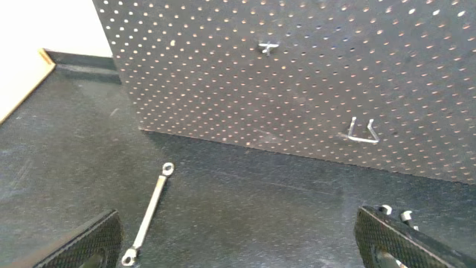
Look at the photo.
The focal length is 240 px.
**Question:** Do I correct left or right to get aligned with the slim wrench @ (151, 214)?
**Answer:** left

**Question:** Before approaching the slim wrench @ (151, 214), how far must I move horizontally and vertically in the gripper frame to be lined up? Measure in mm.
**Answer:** left 167 millimetres, down 255 millimetres

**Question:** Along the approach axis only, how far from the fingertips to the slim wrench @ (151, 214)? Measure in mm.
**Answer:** 248 millimetres

